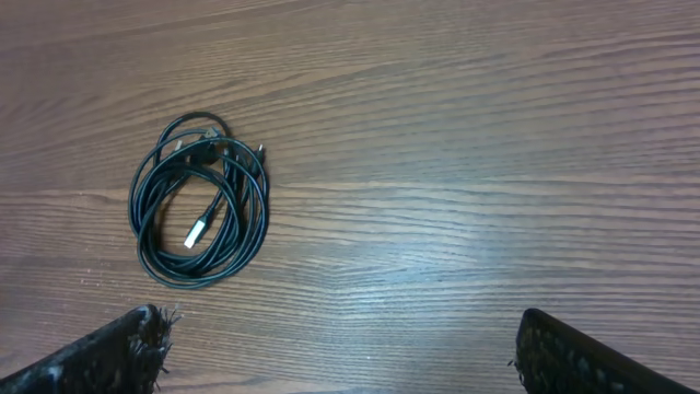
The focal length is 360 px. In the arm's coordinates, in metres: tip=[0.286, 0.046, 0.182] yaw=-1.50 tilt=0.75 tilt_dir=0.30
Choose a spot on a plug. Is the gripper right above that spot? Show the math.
Plug: at (199, 232)
Going straight down, the gripper lands at: (396, 311)
Offset right in the picture ≈ -0.180 m
Offset up in the picture ≈ 0.066 m
Picture right, in the arm's axes = (cos(yaw), sin(yaw)) = (cos(-1.50), sin(-1.50)) = (0.071, -0.997)
Picture up, in the arm's axes = (-sin(yaw), cos(yaw)) = (0.997, 0.071)
Move = offset right · picture right + offset up · picture up = -0.180 · (0.071, -0.997) + 0.066 · (0.997, 0.071) = (0.053, 0.184) m
Target = tip + move = (0.286, 0.046) + (0.053, 0.184) = (0.339, 0.230) m
Distance to move = √(0.053² + 0.184²) = 0.191 m
Lined up (within 0.02 m)? 0.191 ≥ 0.02, so no
